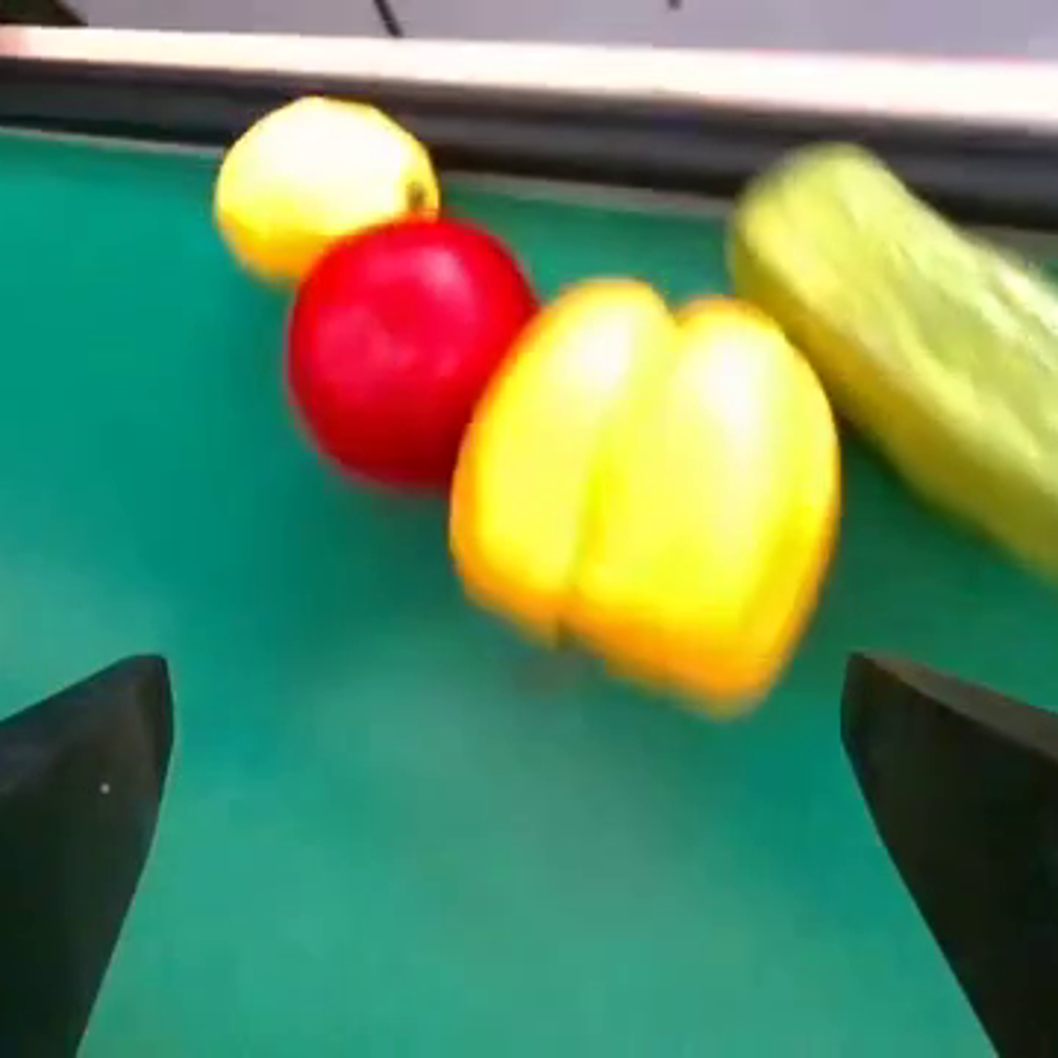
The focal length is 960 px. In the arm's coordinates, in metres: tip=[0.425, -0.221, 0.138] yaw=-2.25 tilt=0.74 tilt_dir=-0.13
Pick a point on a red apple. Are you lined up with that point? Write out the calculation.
Red apple: at (412, 304)
Going straight down, the gripper lands at: (729, 737)
Error right in the image ≈ -0.054 m
Error up in the image ≈ 0.098 m
Image right, in the arm's axes = (cos(yaw), sin(yaw)) = (cos(-2.25), sin(-2.25)) = (-0.628, -0.778)
Image up, in the arm's axes = (-sin(yaw), cos(yaw)) = (0.778, -0.628)
Move = error right * image right + error up * image up = -0.054 * (-0.628, -0.778) + 0.098 * (0.778, -0.628) = (0.110, -0.020) m
Goal = tip + move = (0.425, -0.221) + (0.110, -0.020) = (0.535, -0.241) m
Length of the move = sqrt(0.110^2 + (-0.020)^2) = 0.112 m
Lined up (within 0.02 m)? 0.112 >= 0.02, so no
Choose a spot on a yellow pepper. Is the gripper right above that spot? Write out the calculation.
Yellow pepper: at (648, 468)
Going straight down, the gripper lands at: (729, 737)
Error right in the image ≈ -0.001 m
Error up in the image ≈ 0.047 m
Image right, in the arm's axes = (cos(yaw), sin(yaw)) = (cos(-2.25), sin(-2.25)) = (-0.628, -0.778)
Image up, in the arm's axes = (-sin(yaw), cos(yaw)) = (0.778, -0.628)
Move = error right * image right + error up * image up = -0.001 * (-0.628, -0.778) + 0.047 * (0.778, -0.628) = (0.037, -0.029) m
Goal = tip + move = (0.425, -0.221) + (0.037, -0.029) = (0.462, -0.250) m
Length of the move = sqrt(0.037^2 + (-0.029)^2) = 0.047 m
Lined up (within 0.02 m)? 0.047 >= 0.02, so no
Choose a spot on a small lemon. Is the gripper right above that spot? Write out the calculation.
Small lemon: at (330, 174)
Going straight down, the gripper lands at: (729, 737)
Error right in the image ≈ -0.085 m
Error up in the image ≈ 0.146 m
Image right, in the arm's axes = (cos(yaw), sin(yaw)) = (cos(-2.25), sin(-2.25)) = (-0.628, -0.778)
Image up, in the arm's axes = (-sin(yaw), cos(yaw)) = (0.778, -0.628)
Move = error right * image right + error up * image up = -0.085 * (-0.628, -0.778) + 0.146 * (0.778, -0.628) = (0.167, -0.026) m
Goal = tip + move = (0.425, -0.221) + (0.167, -0.026) = (0.592, -0.247) m
Length of the move = sqrt(0.167^2 + (-0.026)^2) = 0.169 m
Lined up (within 0.02 m)? 0.169 >= 0.02, so no
